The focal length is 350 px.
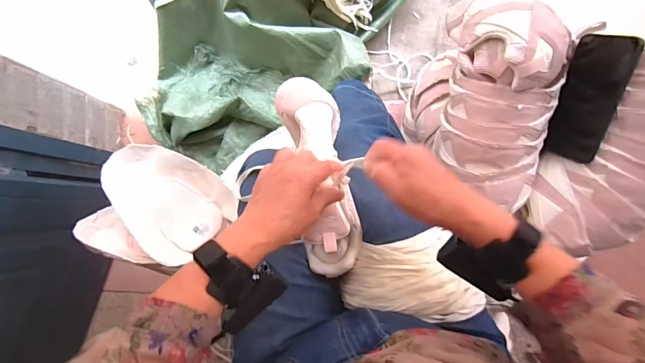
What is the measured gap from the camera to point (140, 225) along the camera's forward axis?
1.727ft

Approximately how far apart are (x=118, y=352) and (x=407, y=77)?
0.877 metres

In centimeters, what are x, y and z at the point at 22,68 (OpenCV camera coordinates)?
(-57.8, -21.7, 68.4)

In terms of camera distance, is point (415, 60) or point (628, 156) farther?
point (415, 60)

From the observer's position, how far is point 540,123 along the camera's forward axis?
49.1cm

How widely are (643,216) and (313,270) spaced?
45.9 centimetres

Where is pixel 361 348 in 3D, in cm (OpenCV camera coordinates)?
(3.8, 16.2, 34.5)

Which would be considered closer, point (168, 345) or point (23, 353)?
point (168, 345)

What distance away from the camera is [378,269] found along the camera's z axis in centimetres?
44.2

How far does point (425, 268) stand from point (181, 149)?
73.8 centimetres

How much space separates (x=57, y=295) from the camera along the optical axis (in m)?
0.773

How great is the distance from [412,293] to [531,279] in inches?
6.25

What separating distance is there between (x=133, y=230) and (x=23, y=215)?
30.6 cm

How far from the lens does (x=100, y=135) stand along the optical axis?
0.904 meters

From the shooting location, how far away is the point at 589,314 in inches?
10.18

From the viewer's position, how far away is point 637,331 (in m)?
0.248

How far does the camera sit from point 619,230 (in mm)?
513

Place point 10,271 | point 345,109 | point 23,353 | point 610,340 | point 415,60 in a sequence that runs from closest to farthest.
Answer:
point 610,340 < point 345,109 < point 10,271 < point 23,353 < point 415,60

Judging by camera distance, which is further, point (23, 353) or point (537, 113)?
point (23, 353)

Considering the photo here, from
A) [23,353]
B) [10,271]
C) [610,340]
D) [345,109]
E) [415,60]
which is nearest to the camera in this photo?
[610,340]

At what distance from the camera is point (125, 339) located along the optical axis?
0.857ft

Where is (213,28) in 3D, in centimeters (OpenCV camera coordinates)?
(-27.4, -38.4, 89.2)

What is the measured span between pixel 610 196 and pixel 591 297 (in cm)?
31.0
